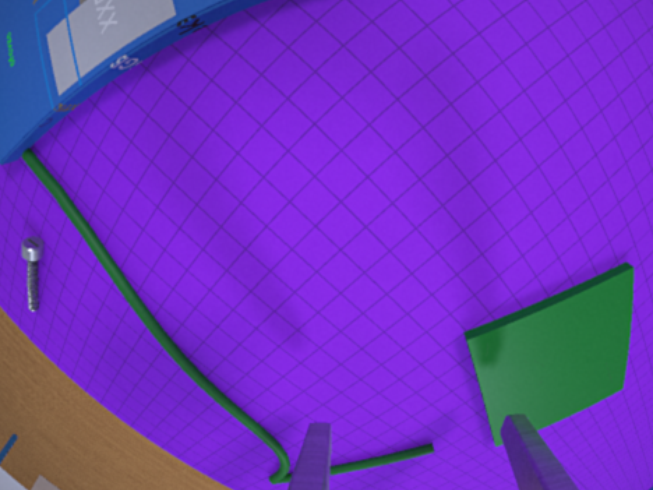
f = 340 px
Must the end effector translate rightward to align with the bolt?
Answer: nope
How far must the arm move sideways so the gripper is aligned with the tile at <556, 352>? No need to be exact.
Answer: Roughly 0.06 meters to the right for the tile at <556, 352>.
Tell me the gap between the fingertips and pixel <324, 11>. No need to be exact.
Answer: I'd put it at 0.14 meters.
Please give the horizontal and the vertical move that line up the jaws with pixel <193, 201>. No need to be exact.
Answer: You'd go 0.08 meters to the left and 0.08 meters up.
In the gripper's camera frame: up or down to point at the bolt?
Answer: That's a move up.
